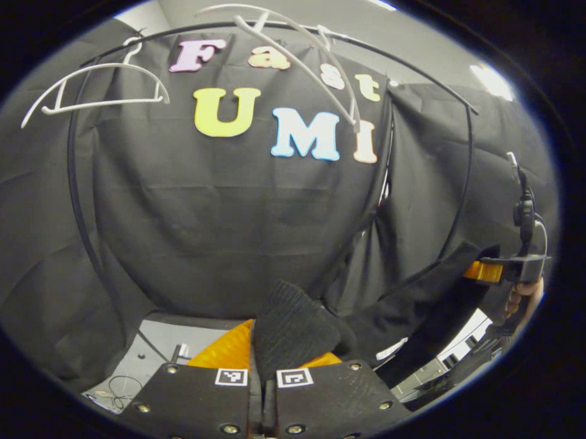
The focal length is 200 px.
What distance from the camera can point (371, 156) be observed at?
112.0cm

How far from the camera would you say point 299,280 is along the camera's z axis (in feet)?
3.965

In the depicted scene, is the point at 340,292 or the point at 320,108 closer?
the point at 320,108

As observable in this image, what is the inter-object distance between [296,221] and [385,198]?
2.198 ft

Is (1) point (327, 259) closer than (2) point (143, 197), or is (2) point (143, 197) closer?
(2) point (143, 197)

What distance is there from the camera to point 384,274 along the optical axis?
4.158ft

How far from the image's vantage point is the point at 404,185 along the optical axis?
3.849ft

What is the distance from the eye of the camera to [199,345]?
82.8cm

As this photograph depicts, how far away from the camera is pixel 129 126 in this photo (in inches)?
24.11

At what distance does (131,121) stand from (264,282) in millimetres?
1247

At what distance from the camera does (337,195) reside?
114.2 centimetres

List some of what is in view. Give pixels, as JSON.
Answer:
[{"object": "black knit garment", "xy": [293, 330]}, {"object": "white hangers", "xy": [100, 86]}]

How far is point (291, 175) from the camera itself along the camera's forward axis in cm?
101.1

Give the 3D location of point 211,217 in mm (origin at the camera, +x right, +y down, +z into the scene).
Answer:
(-407, -14, 940)

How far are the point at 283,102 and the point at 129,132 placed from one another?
78.6 cm

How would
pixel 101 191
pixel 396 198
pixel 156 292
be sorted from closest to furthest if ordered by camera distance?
1. pixel 101 191
2. pixel 156 292
3. pixel 396 198

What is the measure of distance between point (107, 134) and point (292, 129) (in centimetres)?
95.7

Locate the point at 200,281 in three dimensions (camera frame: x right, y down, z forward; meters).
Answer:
(-0.508, 0.399, 0.980)
